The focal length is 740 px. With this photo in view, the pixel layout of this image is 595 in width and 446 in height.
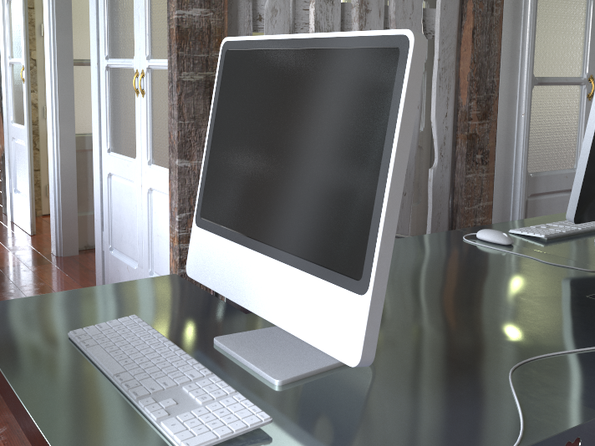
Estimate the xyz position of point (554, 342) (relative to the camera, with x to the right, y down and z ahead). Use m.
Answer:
(0.41, 0.19, 1.22)

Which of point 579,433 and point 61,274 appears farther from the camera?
point 61,274

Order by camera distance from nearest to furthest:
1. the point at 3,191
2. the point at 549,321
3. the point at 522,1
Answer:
the point at 549,321
the point at 522,1
the point at 3,191

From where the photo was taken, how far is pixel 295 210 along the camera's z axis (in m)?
1.04

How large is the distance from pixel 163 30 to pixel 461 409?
2.36 metres

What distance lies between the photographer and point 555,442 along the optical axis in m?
0.92

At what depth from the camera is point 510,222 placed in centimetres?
212

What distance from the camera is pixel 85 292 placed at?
4.69 ft

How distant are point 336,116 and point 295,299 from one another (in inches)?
10.1

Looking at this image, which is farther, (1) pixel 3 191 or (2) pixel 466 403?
(1) pixel 3 191

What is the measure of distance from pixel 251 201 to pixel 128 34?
239 centimetres

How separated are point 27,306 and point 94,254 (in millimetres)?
3294

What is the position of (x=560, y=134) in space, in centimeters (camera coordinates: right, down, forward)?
(122, -41, 343)

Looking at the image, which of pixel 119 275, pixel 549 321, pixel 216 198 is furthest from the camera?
pixel 119 275

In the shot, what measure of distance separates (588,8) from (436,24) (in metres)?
0.97

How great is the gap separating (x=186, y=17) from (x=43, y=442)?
5.22 ft

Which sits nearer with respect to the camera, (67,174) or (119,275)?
(119,275)

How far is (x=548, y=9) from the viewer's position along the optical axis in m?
3.23

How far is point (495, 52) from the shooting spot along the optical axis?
9.85 feet

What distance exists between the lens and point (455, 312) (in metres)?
1.35

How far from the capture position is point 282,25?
8.08 feet

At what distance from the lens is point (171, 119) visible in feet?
7.54

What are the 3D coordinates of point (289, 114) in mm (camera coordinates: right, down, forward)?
(-12, -158, 1069)
